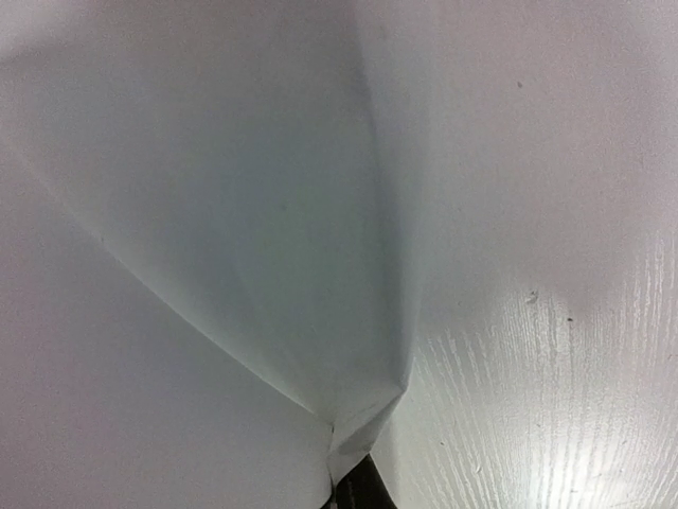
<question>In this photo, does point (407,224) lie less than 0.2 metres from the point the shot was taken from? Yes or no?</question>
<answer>Yes</answer>
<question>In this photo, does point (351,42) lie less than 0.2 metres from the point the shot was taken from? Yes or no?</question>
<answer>Yes</answer>
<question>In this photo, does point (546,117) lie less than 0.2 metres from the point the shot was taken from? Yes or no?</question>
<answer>Yes</answer>
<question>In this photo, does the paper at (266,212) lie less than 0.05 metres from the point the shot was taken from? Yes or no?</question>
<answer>No</answer>
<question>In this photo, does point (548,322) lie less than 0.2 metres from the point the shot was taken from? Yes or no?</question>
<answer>Yes</answer>
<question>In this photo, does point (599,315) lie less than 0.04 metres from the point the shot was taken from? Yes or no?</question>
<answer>No</answer>
